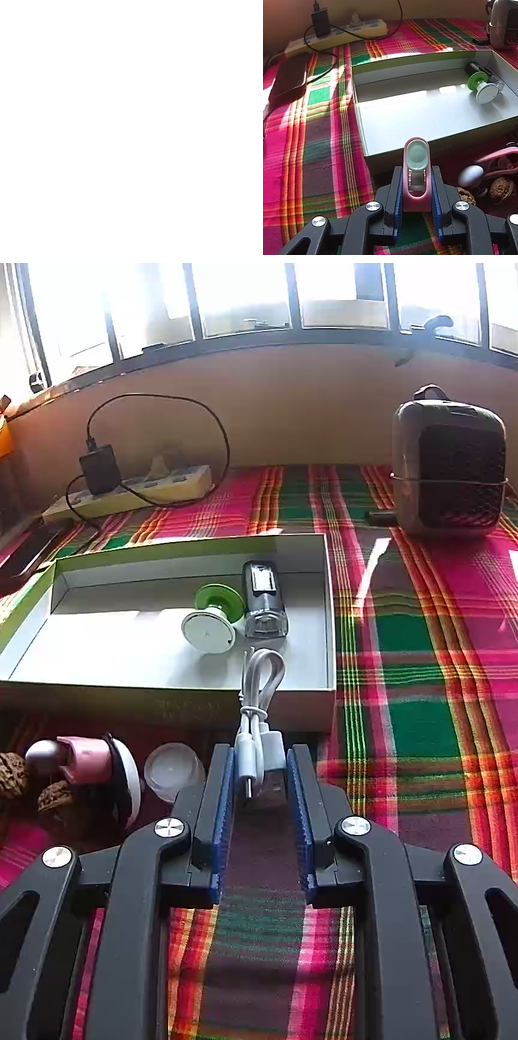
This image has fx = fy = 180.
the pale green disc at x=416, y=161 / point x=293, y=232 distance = 14 cm
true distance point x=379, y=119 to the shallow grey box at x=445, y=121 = 8 cm
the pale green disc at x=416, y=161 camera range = 11 cm
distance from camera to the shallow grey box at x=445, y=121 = 21 cm
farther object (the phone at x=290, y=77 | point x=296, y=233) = the phone at x=290, y=77
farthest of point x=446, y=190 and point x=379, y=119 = point x=379, y=119
